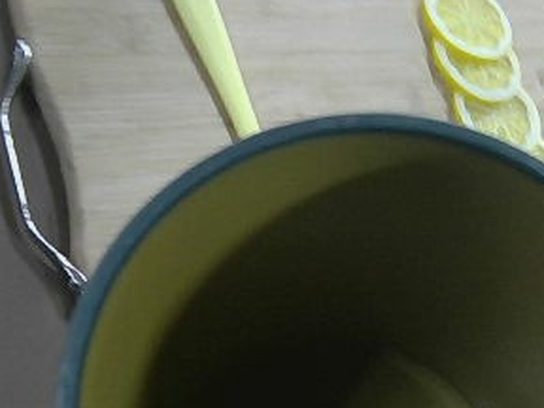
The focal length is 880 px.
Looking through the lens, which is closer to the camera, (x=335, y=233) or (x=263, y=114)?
(x=335, y=233)

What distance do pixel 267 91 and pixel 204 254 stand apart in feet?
1.02

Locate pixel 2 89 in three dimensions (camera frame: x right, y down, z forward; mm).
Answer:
(-117, -49, 395)

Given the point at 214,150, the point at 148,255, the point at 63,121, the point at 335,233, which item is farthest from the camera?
the point at 214,150

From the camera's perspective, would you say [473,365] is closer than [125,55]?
Yes

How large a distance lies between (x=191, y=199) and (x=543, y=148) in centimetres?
42.9

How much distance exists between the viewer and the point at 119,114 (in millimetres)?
400

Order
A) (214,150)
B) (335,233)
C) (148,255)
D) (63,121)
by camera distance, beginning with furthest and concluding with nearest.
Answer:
(214,150)
(63,121)
(335,233)
(148,255)

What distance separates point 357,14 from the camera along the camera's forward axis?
487 mm

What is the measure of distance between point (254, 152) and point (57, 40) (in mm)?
298

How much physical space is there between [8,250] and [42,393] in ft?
0.20

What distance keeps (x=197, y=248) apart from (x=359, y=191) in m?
0.03

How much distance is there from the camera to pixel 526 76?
0.53m

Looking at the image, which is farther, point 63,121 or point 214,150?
point 214,150

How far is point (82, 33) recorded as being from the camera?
0.41 metres

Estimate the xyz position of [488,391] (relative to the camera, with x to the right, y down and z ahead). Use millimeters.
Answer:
(42, 36, 165)

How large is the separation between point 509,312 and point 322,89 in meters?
0.32

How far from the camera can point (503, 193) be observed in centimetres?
13.0

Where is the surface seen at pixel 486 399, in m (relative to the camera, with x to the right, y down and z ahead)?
(0.042, 0.038, 0.167)

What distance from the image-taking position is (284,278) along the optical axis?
0.16 metres

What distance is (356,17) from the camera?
48.6 centimetres

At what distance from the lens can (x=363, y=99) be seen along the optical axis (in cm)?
46.8

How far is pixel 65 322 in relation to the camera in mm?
372
